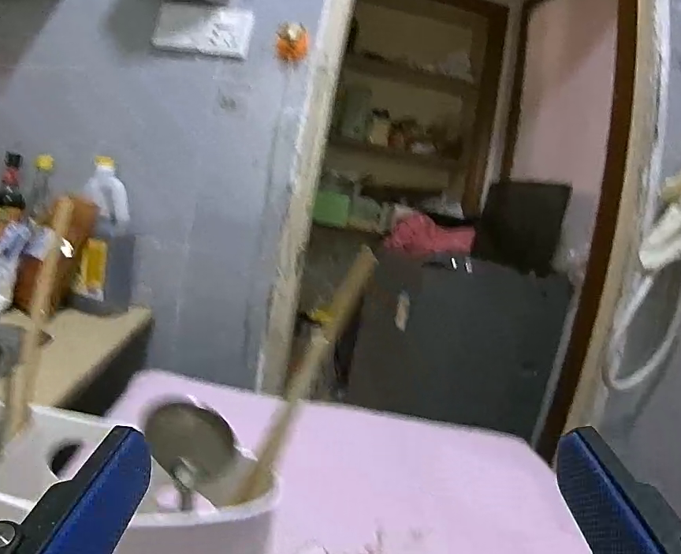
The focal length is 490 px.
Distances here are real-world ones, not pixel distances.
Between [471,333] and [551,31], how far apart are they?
4.206 ft

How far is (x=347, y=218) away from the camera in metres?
2.03

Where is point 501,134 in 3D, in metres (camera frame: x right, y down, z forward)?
(0.717, -0.640, 2.017)

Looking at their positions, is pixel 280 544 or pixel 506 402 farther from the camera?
pixel 506 402

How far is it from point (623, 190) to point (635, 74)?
0.947 ft

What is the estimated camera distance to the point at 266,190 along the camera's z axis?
82.4 cm

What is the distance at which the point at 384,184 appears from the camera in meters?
2.14

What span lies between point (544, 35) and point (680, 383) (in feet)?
4.97

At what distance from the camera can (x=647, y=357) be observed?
3.060ft

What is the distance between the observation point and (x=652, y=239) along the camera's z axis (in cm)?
82.4

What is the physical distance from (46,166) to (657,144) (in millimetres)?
1236

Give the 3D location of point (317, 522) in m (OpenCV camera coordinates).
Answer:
(-0.018, 0.188, 0.338)

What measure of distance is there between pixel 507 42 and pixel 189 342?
1.97m

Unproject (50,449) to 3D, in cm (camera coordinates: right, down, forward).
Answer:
(-14.7, 8.6, 20.2)

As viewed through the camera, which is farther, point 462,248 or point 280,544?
point 462,248

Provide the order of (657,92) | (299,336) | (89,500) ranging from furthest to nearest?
(299,336), (657,92), (89,500)

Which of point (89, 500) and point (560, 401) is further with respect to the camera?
point (560, 401)

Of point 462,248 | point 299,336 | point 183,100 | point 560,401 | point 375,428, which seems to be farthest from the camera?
point 299,336

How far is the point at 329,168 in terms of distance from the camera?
2103 mm

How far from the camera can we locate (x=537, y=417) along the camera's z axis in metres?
1.39

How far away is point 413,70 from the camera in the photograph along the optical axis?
204.4cm

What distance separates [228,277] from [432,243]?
3.964 feet

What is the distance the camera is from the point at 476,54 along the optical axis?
2063mm
